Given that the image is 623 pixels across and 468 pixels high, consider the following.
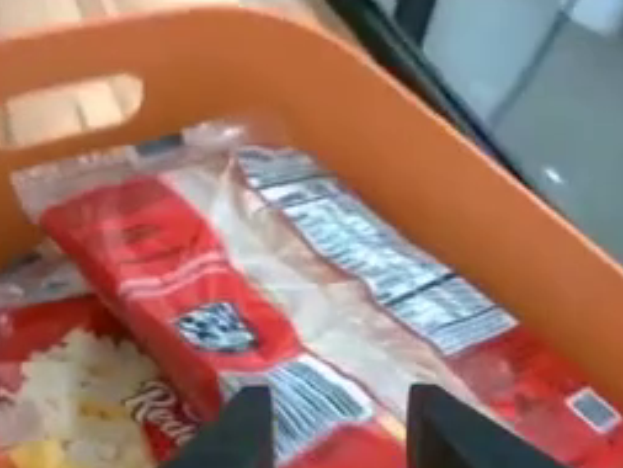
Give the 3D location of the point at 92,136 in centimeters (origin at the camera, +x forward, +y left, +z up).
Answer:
(29.7, 8.3, 3.6)

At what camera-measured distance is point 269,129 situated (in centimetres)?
30.6

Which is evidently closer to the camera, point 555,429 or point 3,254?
point 555,429

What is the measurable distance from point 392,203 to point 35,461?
0.150 meters

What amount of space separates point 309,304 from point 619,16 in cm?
251.6

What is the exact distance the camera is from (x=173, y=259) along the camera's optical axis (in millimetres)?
234

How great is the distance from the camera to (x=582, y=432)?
0.221m

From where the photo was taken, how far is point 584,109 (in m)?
2.174

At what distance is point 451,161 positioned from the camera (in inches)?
10.60

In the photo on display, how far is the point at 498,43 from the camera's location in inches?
92.95

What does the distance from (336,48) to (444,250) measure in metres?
0.083

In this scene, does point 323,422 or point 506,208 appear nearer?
point 323,422

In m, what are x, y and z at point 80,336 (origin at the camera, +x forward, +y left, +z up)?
(0.248, 0.074, -0.033)

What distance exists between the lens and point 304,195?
0.271m

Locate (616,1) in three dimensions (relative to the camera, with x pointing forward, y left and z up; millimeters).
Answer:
(2436, -902, 686)

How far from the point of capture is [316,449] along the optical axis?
193 millimetres

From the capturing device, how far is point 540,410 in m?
0.222

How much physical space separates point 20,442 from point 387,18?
16.56 inches

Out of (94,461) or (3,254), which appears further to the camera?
(3,254)

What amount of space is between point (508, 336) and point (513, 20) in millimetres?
2405

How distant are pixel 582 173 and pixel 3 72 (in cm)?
184.8
